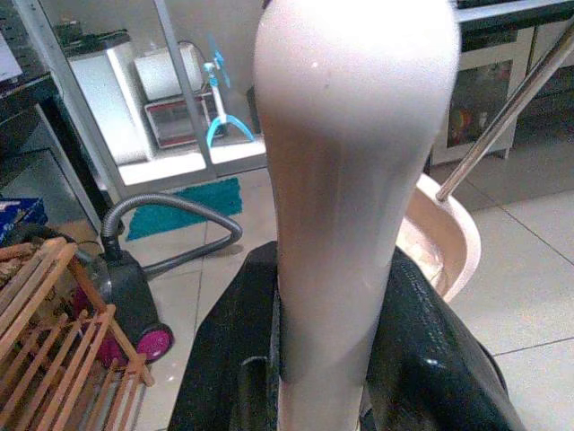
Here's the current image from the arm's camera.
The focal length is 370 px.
### Work out how far point <30, 404> is from the camera's viewpoint. In centimeters, please. No need to be exact.
68 cm.

### the depth at point <58, 252>? In centimeters, please. No need to be exact.
72 cm.

### Point <298, 273> is how far from point <58, 252>? In centimeters, please. No need to be exact.
80 cm.

### Need depth of point <50, 235> from the camera. In centimeters, please. No need to be exact.
94 cm.

